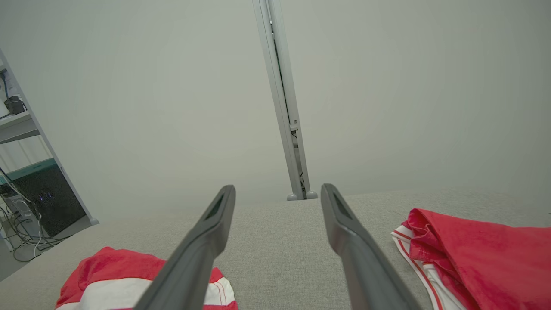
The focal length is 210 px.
Is it point [190, 105] or point [442, 59] that's closer to the camera?
a. point [442, 59] b. point [190, 105]
a
depth from camera for point [122, 162]
a. 70 in b. 32 in c. 153 in
b
How far from the camera would you say point [457, 131] is?
a. 11 in b. 23 in
b
Point [164, 13] and point [170, 29]: distance?
a. 5 in b. 1 in c. 2 in d. 3 in
c
